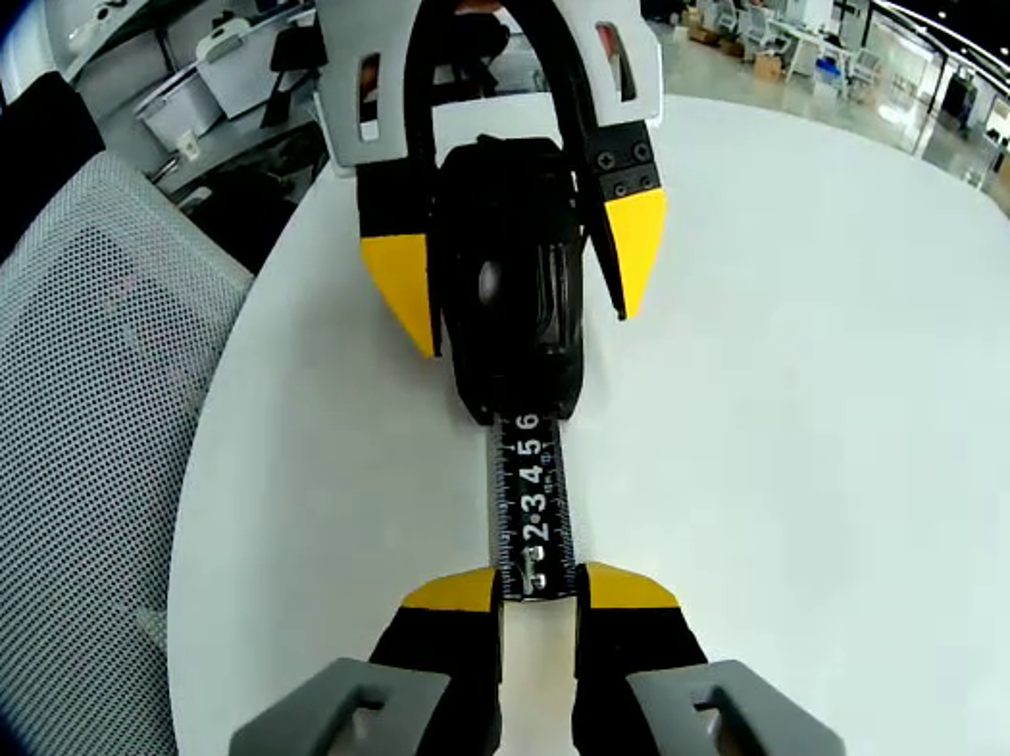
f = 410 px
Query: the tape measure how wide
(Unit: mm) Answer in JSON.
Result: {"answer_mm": 24}
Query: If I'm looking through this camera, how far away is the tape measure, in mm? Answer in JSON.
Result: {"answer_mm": 130}
